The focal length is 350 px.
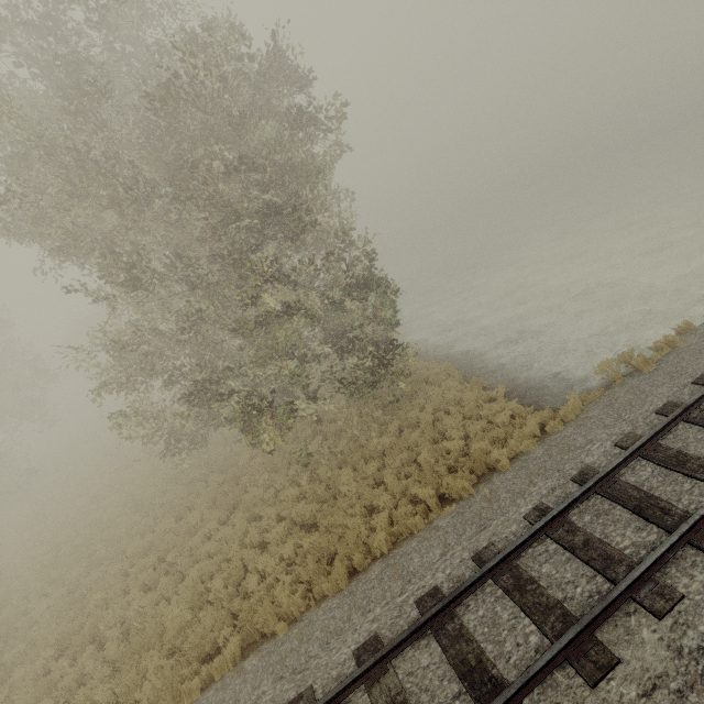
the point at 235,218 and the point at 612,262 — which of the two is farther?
the point at 612,262

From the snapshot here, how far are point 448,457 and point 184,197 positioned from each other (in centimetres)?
1020

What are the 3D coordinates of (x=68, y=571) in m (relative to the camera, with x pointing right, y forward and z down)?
(-11.04, 13.72, 8.55)

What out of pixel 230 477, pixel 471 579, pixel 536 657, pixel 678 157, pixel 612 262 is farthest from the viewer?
pixel 678 157

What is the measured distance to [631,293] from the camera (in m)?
16.2

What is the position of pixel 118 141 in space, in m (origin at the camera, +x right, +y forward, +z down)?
(-6.17, 9.29, -5.56)

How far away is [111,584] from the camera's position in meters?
11.8

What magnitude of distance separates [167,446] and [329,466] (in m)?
7.55

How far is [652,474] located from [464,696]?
5.40 metres

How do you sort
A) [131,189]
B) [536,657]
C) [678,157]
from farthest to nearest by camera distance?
[678,157] > [131,189] > [536,657]

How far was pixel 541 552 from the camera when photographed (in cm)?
659

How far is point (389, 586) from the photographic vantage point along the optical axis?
7422mm

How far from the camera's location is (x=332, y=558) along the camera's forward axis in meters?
9.43

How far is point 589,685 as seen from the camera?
188 inches

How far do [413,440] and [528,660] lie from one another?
695cm

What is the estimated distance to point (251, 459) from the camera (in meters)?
16.1

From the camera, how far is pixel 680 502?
6352 millimetres

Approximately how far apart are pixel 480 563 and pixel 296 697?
4.00 metres

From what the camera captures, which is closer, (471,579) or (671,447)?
(471,579)

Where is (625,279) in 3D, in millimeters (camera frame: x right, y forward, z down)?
(13760, 17719, -3627)

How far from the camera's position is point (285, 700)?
6199 millimetres
